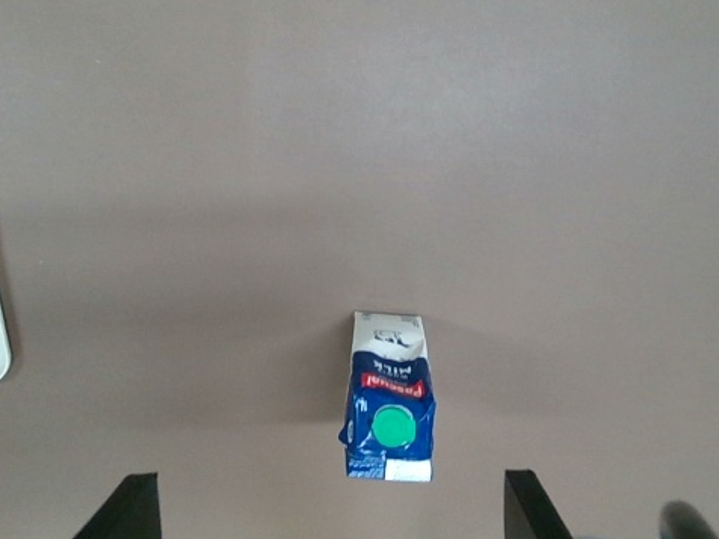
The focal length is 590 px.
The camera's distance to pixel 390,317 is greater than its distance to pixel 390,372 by 4.8 in.
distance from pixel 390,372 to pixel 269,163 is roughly 10.0 in
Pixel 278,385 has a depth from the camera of 26.5 in.
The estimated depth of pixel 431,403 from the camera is 19.3 in.
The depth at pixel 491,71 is 23.6 in.
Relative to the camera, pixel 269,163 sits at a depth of 24.2 in.
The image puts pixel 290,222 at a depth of 24.8 in.
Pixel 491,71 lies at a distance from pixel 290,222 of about 10.3 in.
